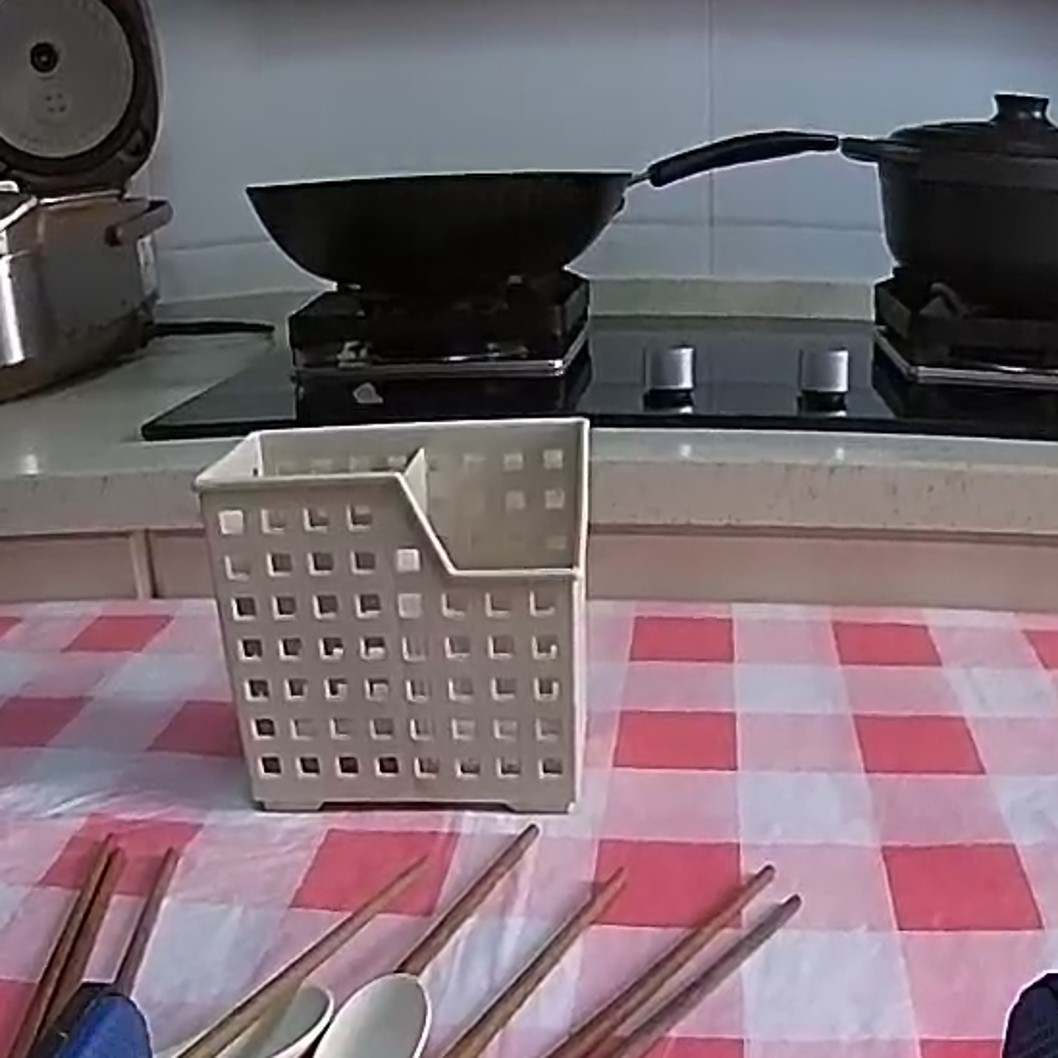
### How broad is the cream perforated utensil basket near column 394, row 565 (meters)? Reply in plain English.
0.146 m

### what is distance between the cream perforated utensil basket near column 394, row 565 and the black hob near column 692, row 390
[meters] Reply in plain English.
Around 0.389 m.

